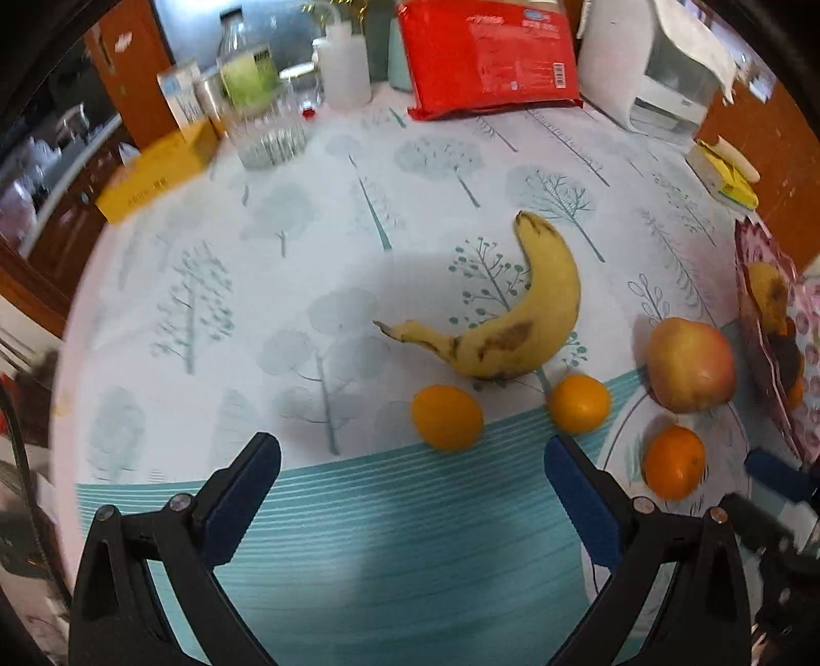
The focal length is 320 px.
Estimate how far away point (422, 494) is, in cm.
15.4
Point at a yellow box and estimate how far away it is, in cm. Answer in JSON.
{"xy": [172, 160], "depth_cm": 25.4}
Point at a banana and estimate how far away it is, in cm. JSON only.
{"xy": [511, 345], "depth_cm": 15.6}
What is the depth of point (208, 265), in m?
0.222
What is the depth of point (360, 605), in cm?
12.8
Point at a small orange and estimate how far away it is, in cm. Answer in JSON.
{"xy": [579, 403], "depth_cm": 14.3}
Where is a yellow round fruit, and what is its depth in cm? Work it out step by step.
Pixel: (448, 417)
Endpoints: (411, 418), (483, 418)
Size in pixels = 483 − 411 = 72 px
Physical size ≈ 3.5 cm
Depth = focal length × physical size ÷ size in pixels = 320 × 3.5 ÷ 72 = 15.6 cm
